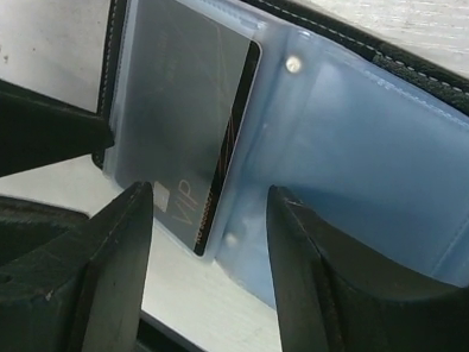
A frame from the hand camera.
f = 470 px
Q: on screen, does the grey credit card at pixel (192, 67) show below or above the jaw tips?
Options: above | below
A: above
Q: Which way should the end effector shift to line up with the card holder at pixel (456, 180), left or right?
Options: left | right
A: right
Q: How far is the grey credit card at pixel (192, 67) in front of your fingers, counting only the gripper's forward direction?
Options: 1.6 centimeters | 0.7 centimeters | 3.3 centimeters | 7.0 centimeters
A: 3.3 centimeters
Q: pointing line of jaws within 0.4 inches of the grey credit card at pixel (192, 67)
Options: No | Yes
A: No
